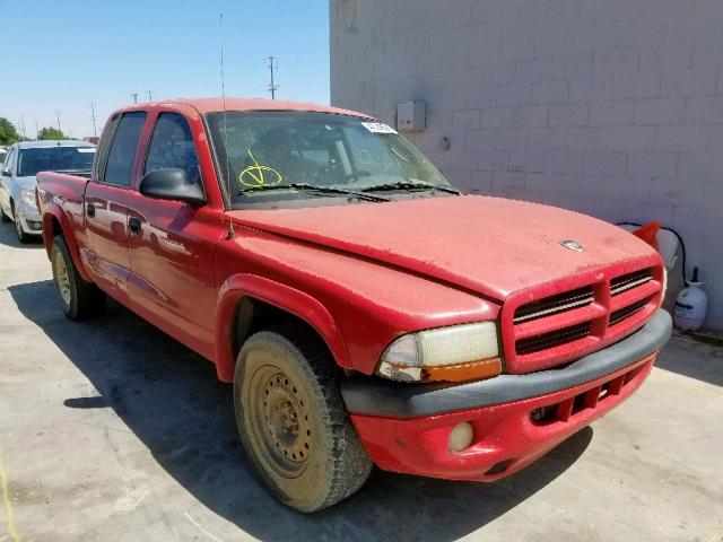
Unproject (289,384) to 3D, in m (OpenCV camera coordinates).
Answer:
(-0.31, 0.49, 2.44)

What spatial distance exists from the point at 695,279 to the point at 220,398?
13.5ft

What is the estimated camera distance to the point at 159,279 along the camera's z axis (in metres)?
3.37

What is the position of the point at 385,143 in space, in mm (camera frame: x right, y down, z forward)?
(161, -841, 3770)

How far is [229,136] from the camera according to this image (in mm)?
3115

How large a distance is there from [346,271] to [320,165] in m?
1.23

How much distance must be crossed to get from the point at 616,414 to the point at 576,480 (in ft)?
2.77

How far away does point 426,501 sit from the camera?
259 centimetres

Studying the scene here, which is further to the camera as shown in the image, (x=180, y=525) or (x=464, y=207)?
(x=464, y=207)

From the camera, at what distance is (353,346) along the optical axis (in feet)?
6.64

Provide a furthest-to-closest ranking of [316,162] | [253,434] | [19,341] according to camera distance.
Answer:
[19,341]
[316,162]
[253,434]

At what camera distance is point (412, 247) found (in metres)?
2.30

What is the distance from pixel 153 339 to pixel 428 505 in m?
2.99

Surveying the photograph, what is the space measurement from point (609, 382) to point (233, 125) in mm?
2320

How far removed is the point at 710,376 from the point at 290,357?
329 cm

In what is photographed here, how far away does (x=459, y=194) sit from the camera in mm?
3564

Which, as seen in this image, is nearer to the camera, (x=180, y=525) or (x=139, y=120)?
(x=180, y=525)

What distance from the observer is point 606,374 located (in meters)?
2.30

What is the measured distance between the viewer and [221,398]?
11.9 ft

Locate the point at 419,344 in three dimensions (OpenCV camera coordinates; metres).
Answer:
(0.20, 0.25, 1.92)

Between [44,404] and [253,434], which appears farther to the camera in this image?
[44,404]

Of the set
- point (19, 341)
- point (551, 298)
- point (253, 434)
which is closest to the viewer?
point (551, 298)

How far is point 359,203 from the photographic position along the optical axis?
3.02m
